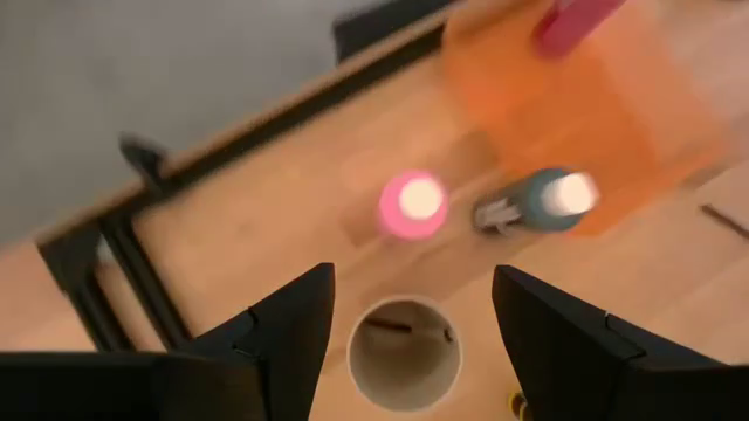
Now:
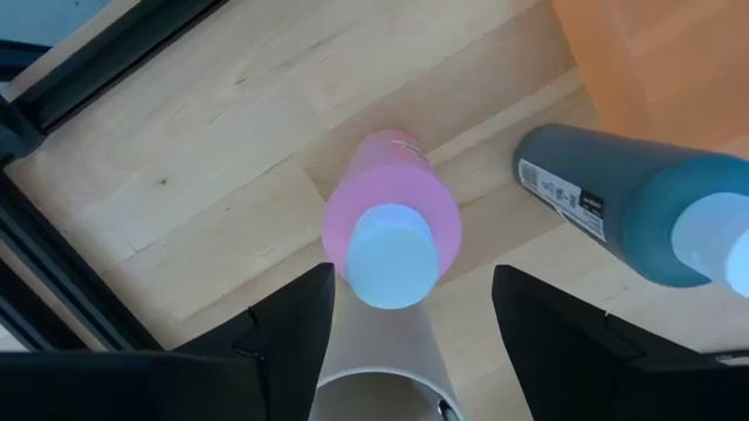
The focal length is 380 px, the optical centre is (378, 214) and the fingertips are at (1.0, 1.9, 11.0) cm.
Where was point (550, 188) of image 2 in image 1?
[492, 214]
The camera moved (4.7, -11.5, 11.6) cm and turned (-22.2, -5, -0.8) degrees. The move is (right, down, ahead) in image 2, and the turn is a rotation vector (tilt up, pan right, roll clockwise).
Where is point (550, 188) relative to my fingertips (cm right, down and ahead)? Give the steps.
Match in image 1: (492, 214)
Lens distortion: small
With the camera's turn undone = (492, 214) rotated by (22.2, 5, 0.8) degrees = (542, 58)
Parallax in y = 58 - 188 = -130 px
Pixels from centre = 58 - 214 = -156 px
Depth = (focal length · move down - pixels from centre · move ahead) / parallax = (380 · (-11.5) - (-156) · 11.6) / (-130) = (-4370 - (-1809.6)) / (-130) = -2560.4 / (-130) = 19.7 cm
Right of the camera = (x - centre x) · depth / focal length = (550 - 378) · 19.7 / 380 = 8.9 cm
Down from the camera = (y - centre y) · depth / focal length = (188 - 214) · 19.7 / 380 = -1.3 cm
Offset = (right, down, depth) - fingertips = (8.9, -1.3, 19.7) - (1.0, 1.9, 11.0) = (7.9, -3.2, 8.7) cm
Between the fingers? no
